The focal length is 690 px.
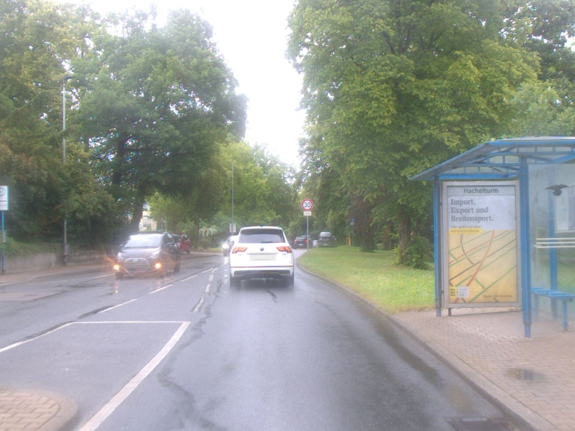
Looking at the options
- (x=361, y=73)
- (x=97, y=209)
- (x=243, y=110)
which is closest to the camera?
(x=361, y=73)

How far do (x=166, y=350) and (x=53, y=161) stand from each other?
78.7ft

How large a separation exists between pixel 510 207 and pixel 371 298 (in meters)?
3.99

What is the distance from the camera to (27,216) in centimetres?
2965

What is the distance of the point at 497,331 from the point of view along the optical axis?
9.33 metres

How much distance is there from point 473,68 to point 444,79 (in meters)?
1.45

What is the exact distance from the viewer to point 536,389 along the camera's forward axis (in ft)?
19.7

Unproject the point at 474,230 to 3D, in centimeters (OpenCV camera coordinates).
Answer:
(311, 23, 1129)

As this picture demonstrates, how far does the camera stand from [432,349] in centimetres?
857

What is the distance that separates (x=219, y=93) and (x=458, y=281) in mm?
34748

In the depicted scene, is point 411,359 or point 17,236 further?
point 17,236

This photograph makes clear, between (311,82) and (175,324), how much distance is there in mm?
16671

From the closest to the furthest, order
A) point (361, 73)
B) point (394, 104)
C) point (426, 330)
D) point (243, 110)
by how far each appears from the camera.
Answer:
1. point (426, 330)
2. point (394, 104)
3. point (361, 73)
4. point (243, 110)

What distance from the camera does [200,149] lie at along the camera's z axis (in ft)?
143

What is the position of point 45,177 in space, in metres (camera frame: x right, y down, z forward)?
(-10.22, -1.54, 29.37)

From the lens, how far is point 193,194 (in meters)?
56.1

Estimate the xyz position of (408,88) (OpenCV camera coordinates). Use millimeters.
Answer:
(4094, -4111, 23080)

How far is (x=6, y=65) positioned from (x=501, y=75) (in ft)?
79.3

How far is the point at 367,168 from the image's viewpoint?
2363 cm

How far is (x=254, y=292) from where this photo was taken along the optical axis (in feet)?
57.2

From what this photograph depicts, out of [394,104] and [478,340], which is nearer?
[478,340]

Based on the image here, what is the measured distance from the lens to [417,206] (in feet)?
83.0

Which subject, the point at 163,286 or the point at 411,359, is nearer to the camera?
the point at 411,359
